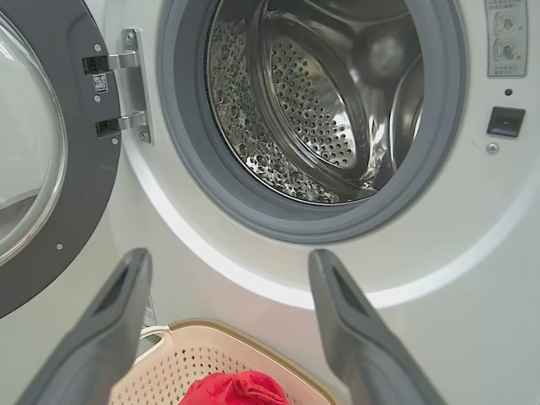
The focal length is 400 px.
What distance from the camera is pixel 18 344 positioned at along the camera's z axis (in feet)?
2.16

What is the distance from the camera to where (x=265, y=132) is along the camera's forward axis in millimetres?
727

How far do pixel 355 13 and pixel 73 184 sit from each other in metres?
0.48

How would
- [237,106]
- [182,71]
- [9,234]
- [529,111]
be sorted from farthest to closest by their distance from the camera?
[237,106] > [182,71] > [9,234] > [529,111]

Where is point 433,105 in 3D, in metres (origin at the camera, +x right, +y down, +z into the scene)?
(0.119, -0.071, 0.330)

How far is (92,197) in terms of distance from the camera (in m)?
0.45

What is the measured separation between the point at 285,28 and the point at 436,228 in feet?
1.53

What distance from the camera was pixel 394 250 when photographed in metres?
0.39

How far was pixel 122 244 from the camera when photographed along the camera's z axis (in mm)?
564

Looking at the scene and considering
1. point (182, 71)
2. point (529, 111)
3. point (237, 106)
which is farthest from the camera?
point (237, 106)

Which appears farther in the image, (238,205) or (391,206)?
(238,205)

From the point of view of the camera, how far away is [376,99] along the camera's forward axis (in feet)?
2.36

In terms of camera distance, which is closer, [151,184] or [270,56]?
[151,184]

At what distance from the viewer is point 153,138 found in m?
0.48

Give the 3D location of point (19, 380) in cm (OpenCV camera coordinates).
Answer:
(-41.1, 28.9, 58.4)

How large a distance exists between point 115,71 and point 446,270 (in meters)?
0.39

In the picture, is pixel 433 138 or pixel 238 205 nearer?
pixel 433 138

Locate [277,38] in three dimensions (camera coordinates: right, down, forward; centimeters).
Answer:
(0.7, -26.6, 70.5)

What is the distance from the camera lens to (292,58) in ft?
2.36

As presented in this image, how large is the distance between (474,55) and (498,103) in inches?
1.48

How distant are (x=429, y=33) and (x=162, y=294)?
443mm

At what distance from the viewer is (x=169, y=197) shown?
0.51 meters

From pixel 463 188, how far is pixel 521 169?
0.04 m
